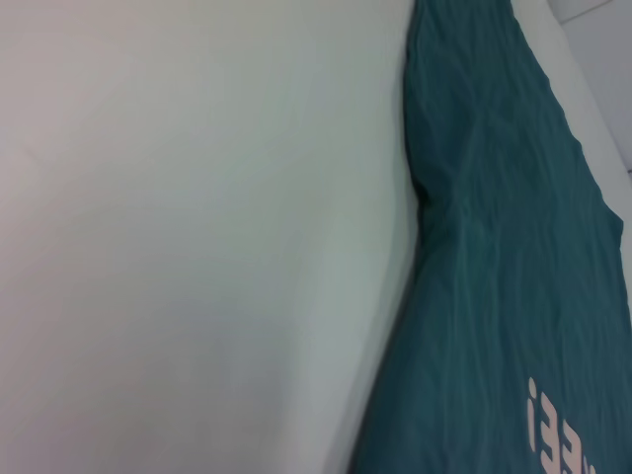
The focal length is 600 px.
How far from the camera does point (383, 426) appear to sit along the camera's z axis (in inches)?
9.19

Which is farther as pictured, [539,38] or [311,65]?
[539,38]

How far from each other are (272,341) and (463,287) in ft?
0.516

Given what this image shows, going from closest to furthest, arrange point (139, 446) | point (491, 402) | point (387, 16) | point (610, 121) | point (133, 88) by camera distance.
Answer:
point (139, 446) < point (133, 88) < point (491, 402) < point (387, 16) < point (610, 121)

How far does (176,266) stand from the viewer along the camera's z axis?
176mm

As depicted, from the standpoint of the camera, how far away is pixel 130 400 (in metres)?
0.152

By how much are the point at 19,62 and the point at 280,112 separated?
0.361 ft

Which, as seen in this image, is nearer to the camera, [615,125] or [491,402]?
[491,402]

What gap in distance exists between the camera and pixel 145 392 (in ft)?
0.512

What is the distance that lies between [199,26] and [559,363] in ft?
1.191

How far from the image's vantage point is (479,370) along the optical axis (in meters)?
0.318

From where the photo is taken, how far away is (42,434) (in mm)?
132

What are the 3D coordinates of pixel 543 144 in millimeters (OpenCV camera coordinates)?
(234, -97, 607)

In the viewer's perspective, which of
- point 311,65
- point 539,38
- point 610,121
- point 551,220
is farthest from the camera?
point 610,121

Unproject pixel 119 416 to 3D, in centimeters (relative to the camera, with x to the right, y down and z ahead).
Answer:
(-4.6, 4.3, 14.8)

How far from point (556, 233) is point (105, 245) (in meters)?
0.486

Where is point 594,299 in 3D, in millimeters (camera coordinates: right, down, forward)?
(285, 59, 607)

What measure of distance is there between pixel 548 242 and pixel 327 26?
316mm

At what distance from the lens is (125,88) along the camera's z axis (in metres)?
0.179

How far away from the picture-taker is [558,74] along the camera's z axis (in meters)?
0.822

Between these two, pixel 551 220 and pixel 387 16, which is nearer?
pixel 387 16

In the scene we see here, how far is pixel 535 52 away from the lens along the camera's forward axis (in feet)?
2.395

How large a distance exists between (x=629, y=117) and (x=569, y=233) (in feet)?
1.967
